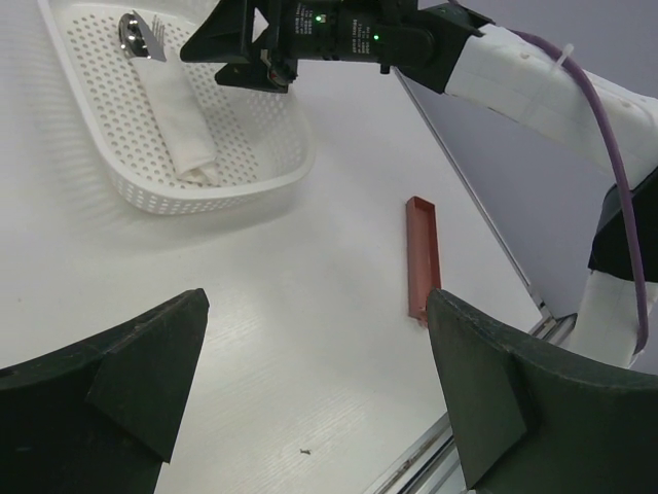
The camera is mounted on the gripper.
In terms of depth, which comes first from the camera: the point at (494, 48) or the point at (285, 378)?
(1) the point at (285, 378)
(2) the point at (494, 48)

(2) the point at (494, 48)

Taking depth into account, what's the distance between the point at (285, 378) and the point at (225, 288)?
(1) 12 centimetres
(2) 20 centimetres

(1) 12 centimetres

Which one's nearer, the point at (548, 395) or the point at (182, 352)?
(1) the point at (548, 395)
(2) the point at (182, 352)

(1) the point at (548, 395)

